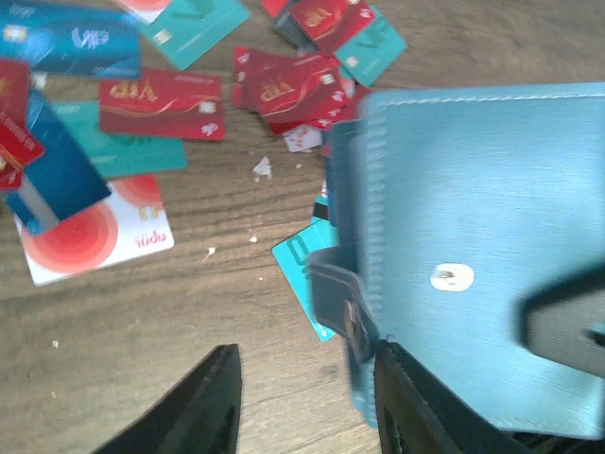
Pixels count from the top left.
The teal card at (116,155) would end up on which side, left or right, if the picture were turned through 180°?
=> right
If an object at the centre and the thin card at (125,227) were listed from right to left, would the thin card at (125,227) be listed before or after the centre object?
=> after
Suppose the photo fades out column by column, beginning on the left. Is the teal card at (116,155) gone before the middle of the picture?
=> yes
